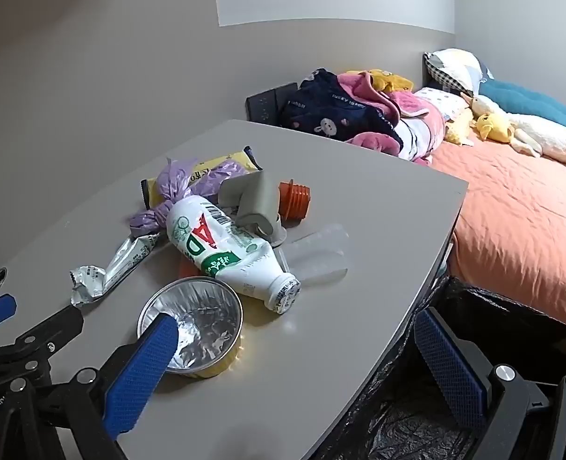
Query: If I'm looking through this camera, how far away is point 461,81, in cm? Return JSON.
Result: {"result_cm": 127.5}
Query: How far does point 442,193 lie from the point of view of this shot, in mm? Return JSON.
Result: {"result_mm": 322}
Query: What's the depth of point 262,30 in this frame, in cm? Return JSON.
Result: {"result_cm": 54.2}
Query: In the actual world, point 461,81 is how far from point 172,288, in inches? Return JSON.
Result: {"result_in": 71.0}
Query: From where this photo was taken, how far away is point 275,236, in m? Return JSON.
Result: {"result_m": 0.280}
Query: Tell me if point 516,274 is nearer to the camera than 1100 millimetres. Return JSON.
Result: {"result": true}
